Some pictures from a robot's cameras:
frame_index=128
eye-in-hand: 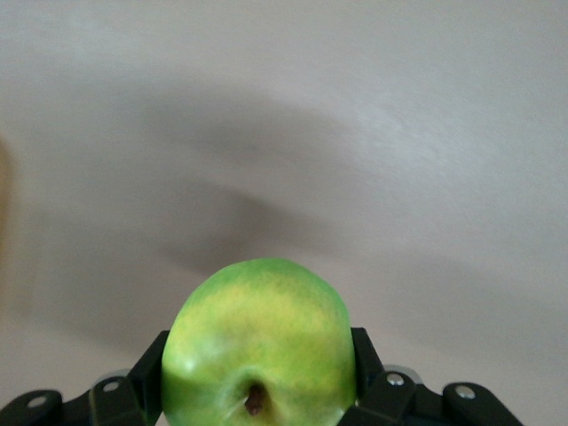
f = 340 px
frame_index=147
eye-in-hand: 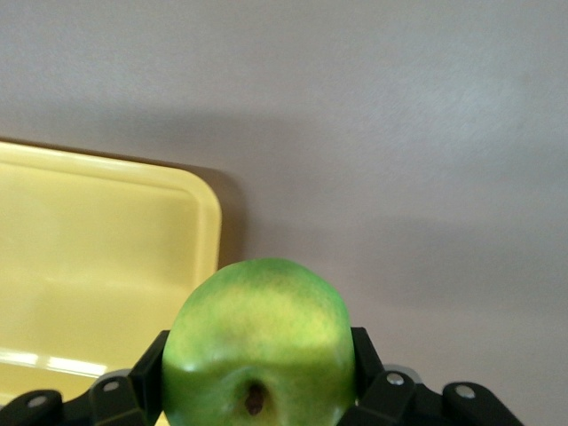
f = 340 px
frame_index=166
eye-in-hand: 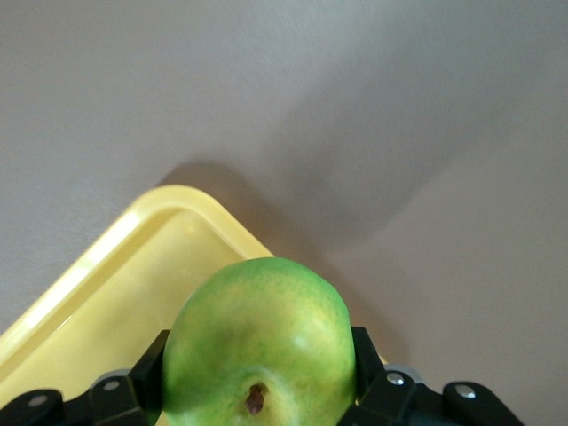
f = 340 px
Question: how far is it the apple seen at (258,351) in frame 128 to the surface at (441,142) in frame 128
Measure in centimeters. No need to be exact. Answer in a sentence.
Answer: It's about 22 cm.

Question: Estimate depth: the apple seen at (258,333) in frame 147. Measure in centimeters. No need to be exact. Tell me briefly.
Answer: Depth: 12 cm.

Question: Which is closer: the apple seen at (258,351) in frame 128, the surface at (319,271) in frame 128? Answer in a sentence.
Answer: It looks like the apple seen at (258,351) in frame 128 is nearer.

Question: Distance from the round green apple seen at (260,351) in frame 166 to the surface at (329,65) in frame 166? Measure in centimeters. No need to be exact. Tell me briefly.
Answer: roughly 18 cm

